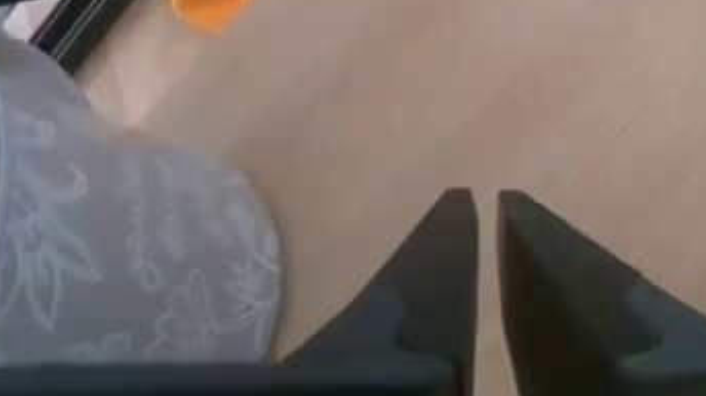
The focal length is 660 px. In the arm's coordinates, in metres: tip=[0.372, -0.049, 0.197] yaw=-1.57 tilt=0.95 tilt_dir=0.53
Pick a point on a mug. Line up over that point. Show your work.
Mug: pixel (35, 239)
Where the gripper would land: (616, 272)
Gap right in the image ≈ -0.104 m
Gap up in the image ≈ 0.005 m
Image right, in the arm's axes = (cos(yaw), sin(yaw)) = (cos(-1.57), sin(-1.57)) = (0.001, -1.000)
Image up, in the arm's axes = (-sin(yaw), cos(yaw)) = (1.000, 0.001)
Move = gap right · image right + gap up · image up = -0.104 · (0.001, -1.000) + 0.005 · (1.000, 0.001) = (0.005, 0.104) m
Target = tip + move = (0.372, -0.049) + (0.005, 0.104) = (0.377, 0.055) m
Distance to move = √(0.005² + 0.104²) = 0.104 m
Lined up before the move (within 0.02 m)? 0.104 ≥ 0.02, so no
